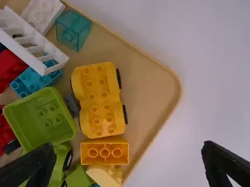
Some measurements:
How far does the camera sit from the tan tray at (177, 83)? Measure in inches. 8.6
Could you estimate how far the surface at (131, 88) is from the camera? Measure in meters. 0.220
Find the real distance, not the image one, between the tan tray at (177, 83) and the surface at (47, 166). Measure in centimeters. 18.6
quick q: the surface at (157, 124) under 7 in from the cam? No
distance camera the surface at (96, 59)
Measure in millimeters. 215
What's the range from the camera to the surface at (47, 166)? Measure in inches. 3.4
